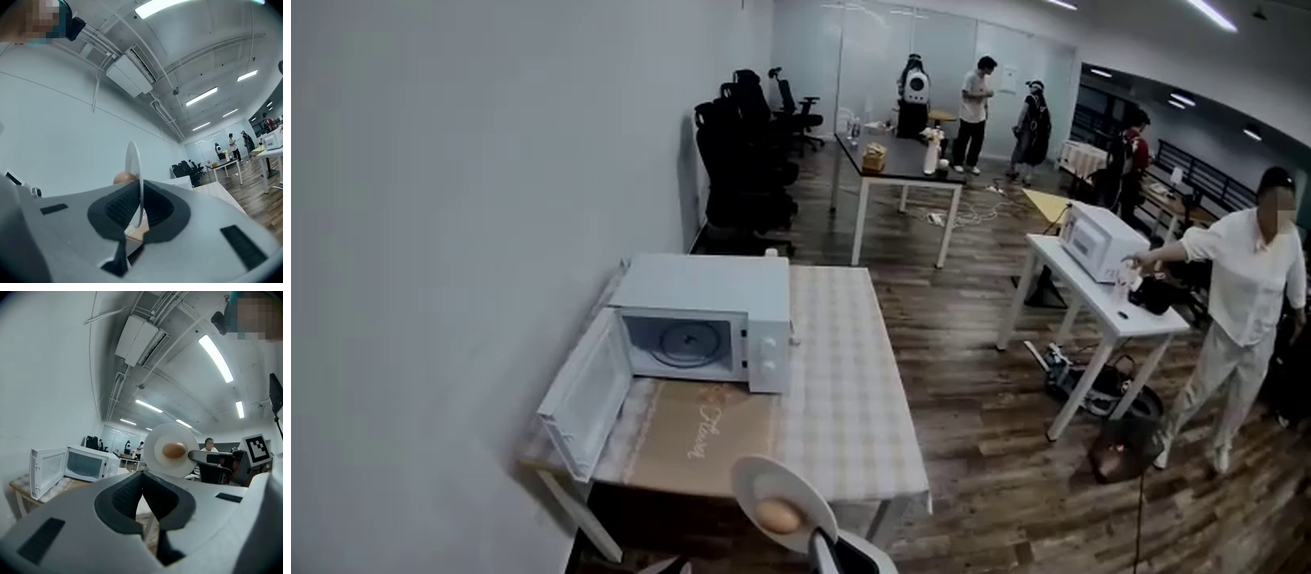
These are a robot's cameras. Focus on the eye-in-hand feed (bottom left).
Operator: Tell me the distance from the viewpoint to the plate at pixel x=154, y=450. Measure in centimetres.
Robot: roughly 23.6 centimetres
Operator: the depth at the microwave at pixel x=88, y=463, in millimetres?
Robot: roughly 596 millimetres
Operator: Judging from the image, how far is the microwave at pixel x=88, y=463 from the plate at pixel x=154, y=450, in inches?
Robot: roughly 24.9 inches
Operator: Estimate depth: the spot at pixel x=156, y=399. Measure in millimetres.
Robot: roughly 3838 millimetres
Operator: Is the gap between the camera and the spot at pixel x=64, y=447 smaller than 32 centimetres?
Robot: no
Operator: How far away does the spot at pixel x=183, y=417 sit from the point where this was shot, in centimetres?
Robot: roughly 479.5 centimetres
